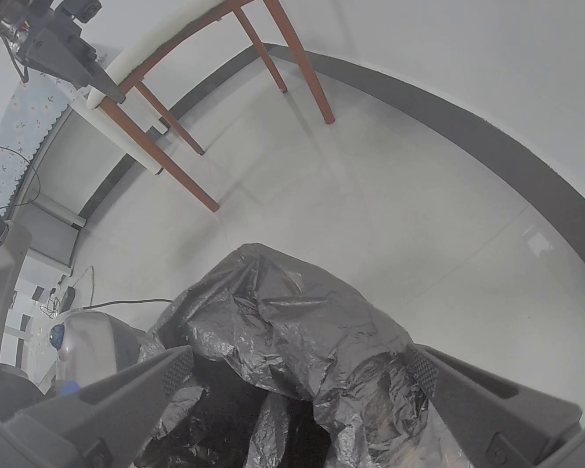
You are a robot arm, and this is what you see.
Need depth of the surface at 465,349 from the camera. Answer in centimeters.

Somewhere near 23.5cm.

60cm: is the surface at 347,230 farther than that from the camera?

No

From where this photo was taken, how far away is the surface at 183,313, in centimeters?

13.6cm.

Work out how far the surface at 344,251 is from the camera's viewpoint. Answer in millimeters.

Approximately 387mm.

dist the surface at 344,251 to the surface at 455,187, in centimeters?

Approximately 22.8cm.

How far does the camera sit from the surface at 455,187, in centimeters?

Around 34.1cm.

